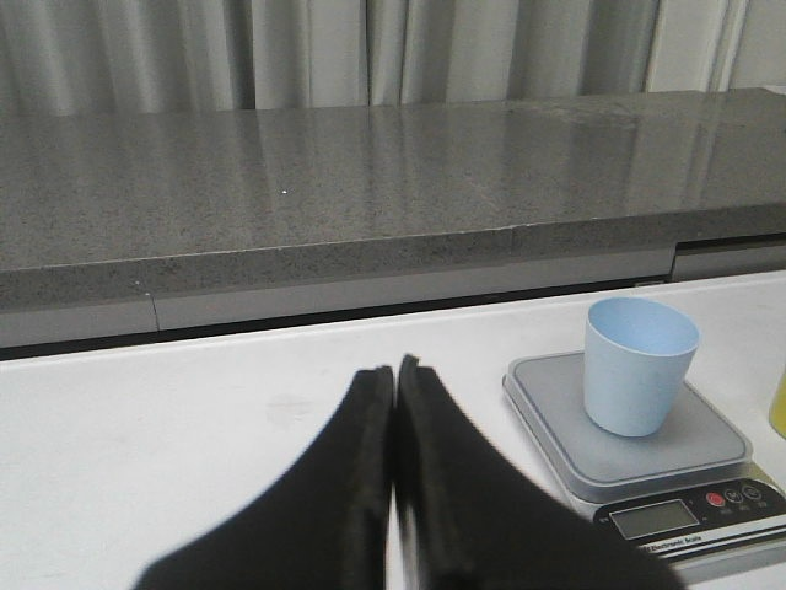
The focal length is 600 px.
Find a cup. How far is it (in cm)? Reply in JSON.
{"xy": [640, 368], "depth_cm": 40.5}
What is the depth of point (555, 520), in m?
0.068
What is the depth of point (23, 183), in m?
0.759
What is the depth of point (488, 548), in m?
0.062
